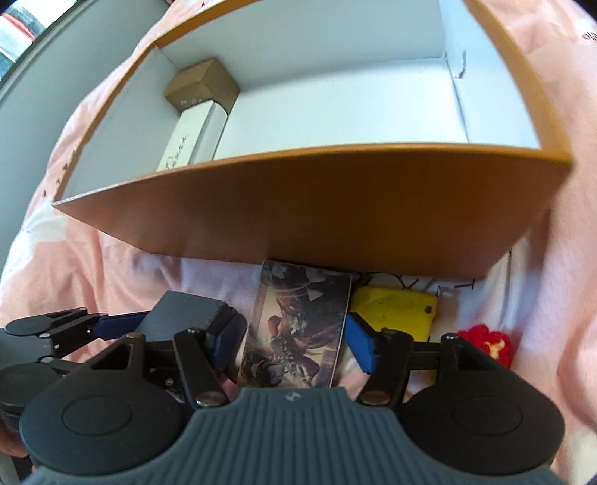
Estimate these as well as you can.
Depth check: is the point at <458, 107> in front of the point at <528, 255> from the camera's point of view? Nope.
How far off is the point at <149, 172> from whoever took this picture? About 253 millimetres.
please estimate depth for the point at <308, 259> About 167 millimetres.
Would you say the point at <178, 163> or the point at <86, 114> is farther from the camera? The point at <86, 114>.
distance from camera to the point at <322, 413>? About 49 millimetres.
Give the 3D distance separating the point at <308, 259> and the point at <322, 413>. About 121 millimetres.
